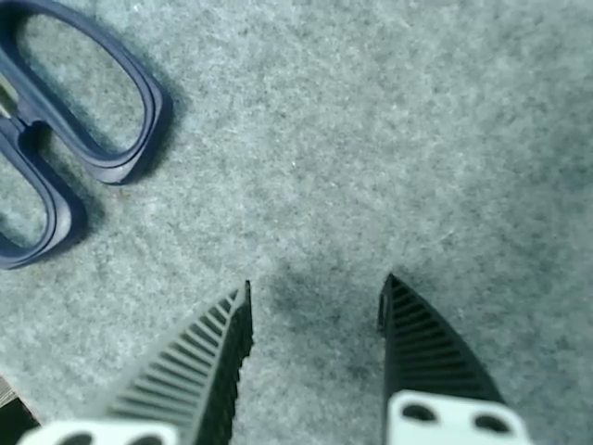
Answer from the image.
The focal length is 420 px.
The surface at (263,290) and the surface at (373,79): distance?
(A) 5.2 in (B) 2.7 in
B
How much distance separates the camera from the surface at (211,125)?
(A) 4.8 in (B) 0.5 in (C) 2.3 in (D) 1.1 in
A
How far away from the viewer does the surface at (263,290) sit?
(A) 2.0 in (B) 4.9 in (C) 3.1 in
B
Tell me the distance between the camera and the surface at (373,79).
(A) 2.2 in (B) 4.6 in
B
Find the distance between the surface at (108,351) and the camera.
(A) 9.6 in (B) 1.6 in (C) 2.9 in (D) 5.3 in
D
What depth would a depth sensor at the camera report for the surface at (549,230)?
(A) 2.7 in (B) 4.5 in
B
